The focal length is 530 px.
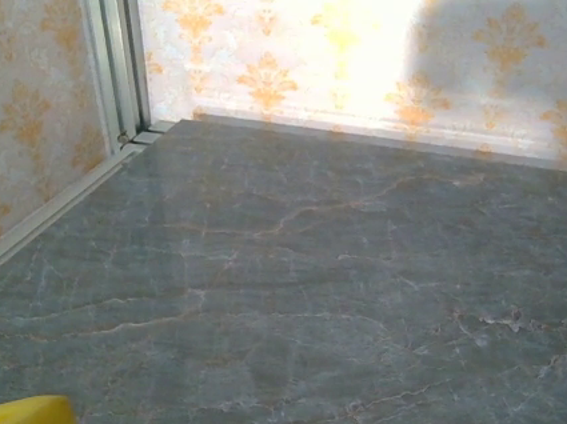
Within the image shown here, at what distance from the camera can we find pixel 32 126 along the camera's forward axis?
446 mm

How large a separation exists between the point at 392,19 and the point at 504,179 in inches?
6.62

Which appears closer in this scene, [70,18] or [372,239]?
[372,239]

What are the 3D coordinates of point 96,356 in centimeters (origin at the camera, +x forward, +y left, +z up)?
(25.9, 9.0, -7.0)

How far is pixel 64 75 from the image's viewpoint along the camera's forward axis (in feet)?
1.561

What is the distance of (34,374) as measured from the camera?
25.0cm

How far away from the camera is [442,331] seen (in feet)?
0.894

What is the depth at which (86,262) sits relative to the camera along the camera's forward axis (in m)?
0.325

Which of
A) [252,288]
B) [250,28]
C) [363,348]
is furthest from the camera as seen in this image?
[250,28]

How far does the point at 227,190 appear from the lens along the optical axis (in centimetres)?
40.4

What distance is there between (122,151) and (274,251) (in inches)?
9.17

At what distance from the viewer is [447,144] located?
1.596ft

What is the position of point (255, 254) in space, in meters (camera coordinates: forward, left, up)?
(0.333, 0.017, -0.027)

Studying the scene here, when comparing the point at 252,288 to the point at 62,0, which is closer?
the point at 252,288

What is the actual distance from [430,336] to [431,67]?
280 millimetres

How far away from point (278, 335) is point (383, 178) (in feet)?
0.645

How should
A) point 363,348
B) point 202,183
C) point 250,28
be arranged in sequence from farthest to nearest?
point 250,28, point 202,183, point 363,348

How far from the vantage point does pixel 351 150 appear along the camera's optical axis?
47.0cm

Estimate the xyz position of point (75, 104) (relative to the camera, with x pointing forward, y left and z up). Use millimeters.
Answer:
(495, 189, 98)

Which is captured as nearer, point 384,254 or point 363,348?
point 363,348

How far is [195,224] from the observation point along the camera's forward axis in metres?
0.362

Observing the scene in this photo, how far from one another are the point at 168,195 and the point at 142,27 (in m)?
0.216

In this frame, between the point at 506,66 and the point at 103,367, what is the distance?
392mm
